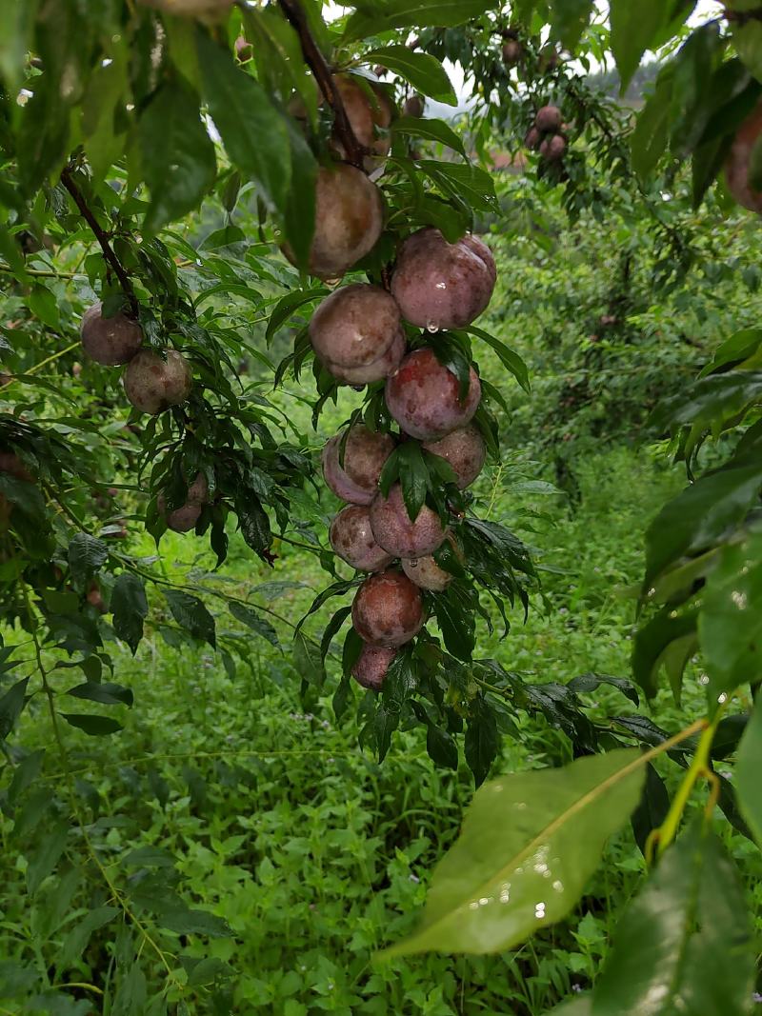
Prompt: The cluster of plum at (420, 417): how long? Give it in centimetres. Roughly is fine. Leave out the unit.
Response: 22

